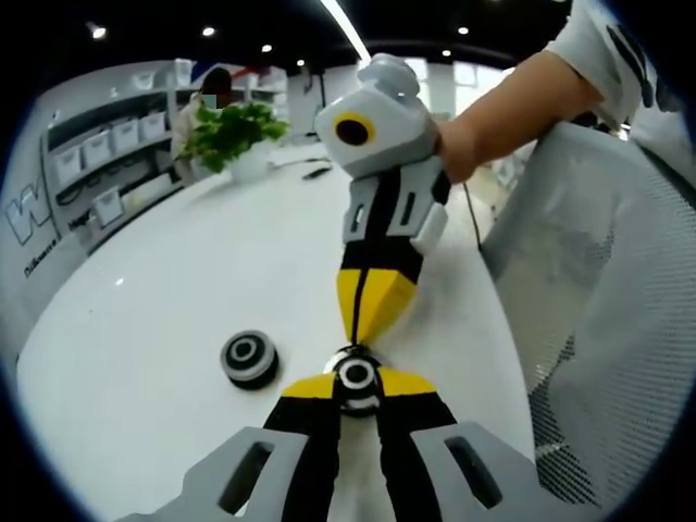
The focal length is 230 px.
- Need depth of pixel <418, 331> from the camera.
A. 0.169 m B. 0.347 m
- A.
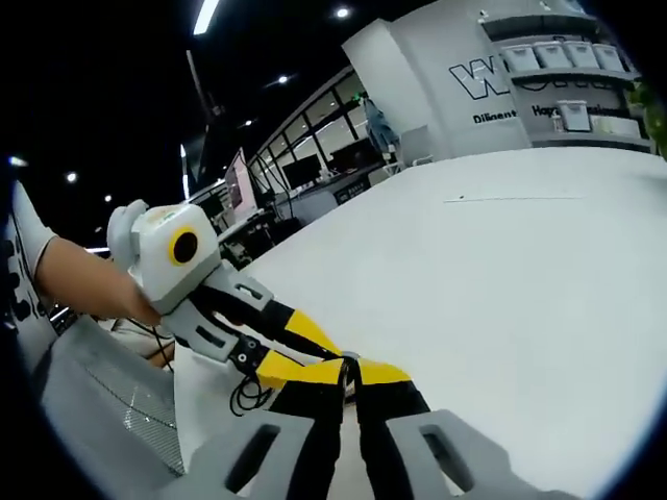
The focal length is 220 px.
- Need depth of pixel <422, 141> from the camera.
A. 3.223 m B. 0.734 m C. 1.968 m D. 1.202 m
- C.
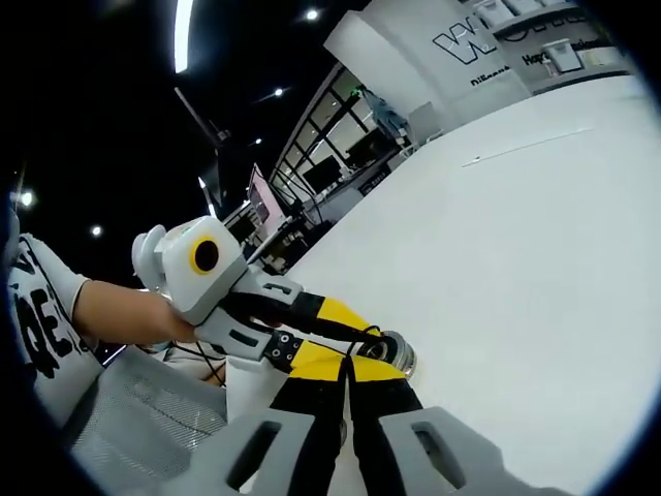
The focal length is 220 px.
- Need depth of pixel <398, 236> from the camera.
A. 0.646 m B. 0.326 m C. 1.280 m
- B.
